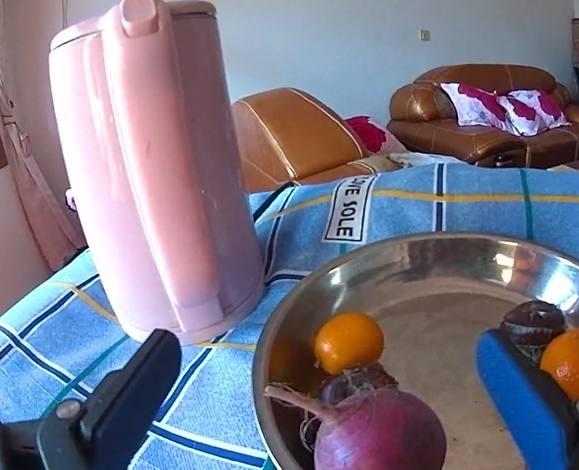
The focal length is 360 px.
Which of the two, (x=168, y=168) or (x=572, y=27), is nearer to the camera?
(x=168, y=168)

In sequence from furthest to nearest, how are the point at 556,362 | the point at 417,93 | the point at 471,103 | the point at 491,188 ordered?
1. the point at 417,93
2. the point at 471,103
3. the point at 491,188
4. the point at 556,362

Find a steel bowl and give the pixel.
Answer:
[454, 246]

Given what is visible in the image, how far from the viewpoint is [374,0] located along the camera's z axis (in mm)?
2101

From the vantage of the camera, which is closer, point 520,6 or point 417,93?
point 417,93

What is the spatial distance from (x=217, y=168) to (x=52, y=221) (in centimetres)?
209.6

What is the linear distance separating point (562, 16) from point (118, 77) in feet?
15.13

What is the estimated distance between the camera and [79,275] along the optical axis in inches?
12.08

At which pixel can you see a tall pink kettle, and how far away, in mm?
(151,182), 141 mm

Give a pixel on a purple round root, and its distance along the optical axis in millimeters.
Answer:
(378, 450), 99 millimeters

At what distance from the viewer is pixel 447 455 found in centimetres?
13.8

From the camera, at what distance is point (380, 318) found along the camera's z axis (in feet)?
0.77

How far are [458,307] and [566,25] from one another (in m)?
4.52

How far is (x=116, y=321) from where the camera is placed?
275 mm

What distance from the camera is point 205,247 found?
0.17 m

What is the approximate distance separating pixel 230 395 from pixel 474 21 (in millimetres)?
3289

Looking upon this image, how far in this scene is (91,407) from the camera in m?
0.07

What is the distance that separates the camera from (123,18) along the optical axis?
0.11 meters

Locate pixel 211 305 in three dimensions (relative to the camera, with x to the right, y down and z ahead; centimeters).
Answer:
(-5.4, 4.8, 23.8)

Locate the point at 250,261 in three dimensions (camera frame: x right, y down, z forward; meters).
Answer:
(-0.030, 0.021, 0.275)
